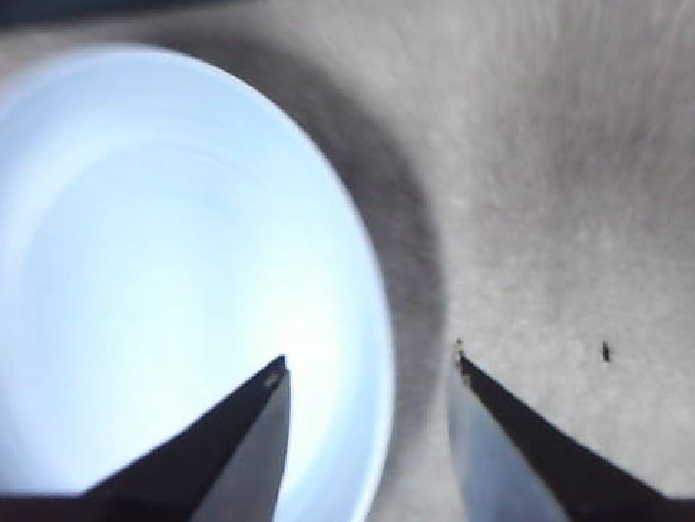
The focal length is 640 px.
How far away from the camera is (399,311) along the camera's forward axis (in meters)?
0.21

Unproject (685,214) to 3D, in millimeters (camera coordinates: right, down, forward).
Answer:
(92, -13, 173)

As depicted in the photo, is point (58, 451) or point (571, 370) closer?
point (571, 370)

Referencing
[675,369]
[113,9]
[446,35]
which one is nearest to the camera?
[675,369]

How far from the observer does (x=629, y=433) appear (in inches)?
7.15

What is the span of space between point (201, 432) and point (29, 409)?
0.20m

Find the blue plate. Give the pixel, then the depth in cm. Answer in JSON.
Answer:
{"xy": [116, 321], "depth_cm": 24.8}

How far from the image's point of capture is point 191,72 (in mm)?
207

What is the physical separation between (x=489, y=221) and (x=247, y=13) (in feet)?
0.37

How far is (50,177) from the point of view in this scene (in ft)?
0.83

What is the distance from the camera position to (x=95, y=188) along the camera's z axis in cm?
24.9

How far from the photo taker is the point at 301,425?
220 mm

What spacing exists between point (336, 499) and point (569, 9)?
0.533ft

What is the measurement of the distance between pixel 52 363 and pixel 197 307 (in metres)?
0.07

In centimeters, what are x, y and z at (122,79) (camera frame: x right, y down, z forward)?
(-7.6, -6.2, 22.2)

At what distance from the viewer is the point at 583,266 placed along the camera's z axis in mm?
184

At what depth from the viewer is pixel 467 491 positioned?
115 mm

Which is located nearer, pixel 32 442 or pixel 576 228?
pixel 576 228
